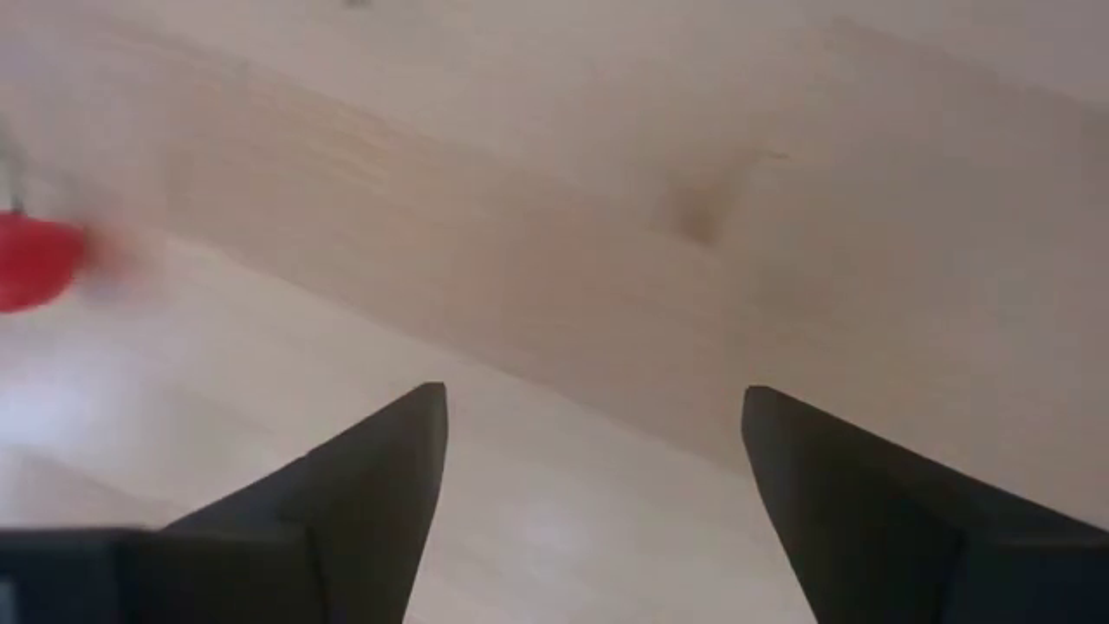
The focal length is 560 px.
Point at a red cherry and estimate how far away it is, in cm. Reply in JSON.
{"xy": [40, 243], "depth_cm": 14.9}
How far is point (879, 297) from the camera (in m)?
0.12
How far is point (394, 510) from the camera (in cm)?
7.3
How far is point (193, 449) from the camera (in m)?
0.17
